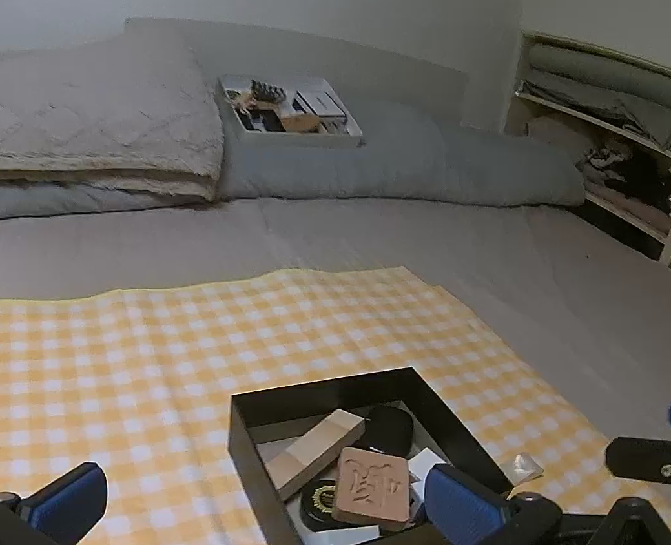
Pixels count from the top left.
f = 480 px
camera range gap the bed @ column 396, row 245 over the checked cloth @ column 8, row 374: 0.551 m.
the spot at pixel column 503, row 20 depth from viewpoint: 1.580 m.
the spot at pixel column 462, row 117 observed depth: 1.698 m.
3D dist the bed @ column 396, row 245 to the spot at pixel column 227, row 85: 0.607 m.
